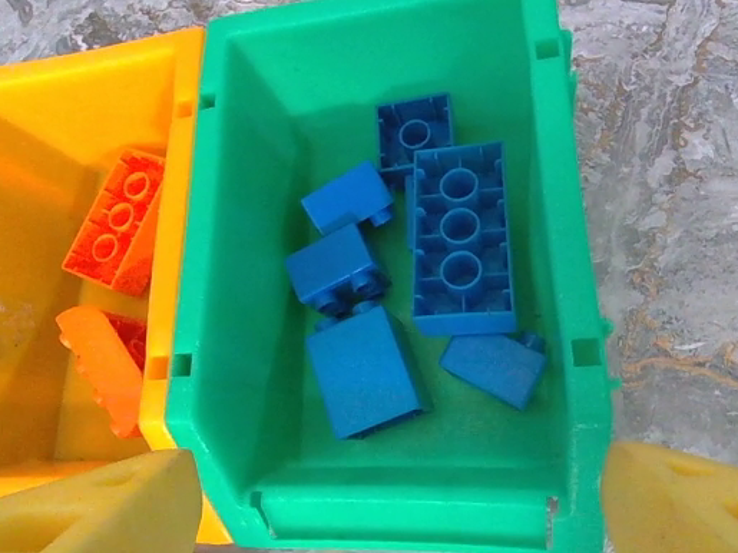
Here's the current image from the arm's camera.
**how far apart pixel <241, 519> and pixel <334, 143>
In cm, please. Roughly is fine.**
16

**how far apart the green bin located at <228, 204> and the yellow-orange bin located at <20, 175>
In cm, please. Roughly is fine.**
13

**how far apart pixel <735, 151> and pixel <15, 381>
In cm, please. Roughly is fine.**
31

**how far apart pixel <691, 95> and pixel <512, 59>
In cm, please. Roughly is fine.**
8

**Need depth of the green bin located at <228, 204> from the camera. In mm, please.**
186

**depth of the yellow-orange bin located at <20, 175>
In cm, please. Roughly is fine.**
25

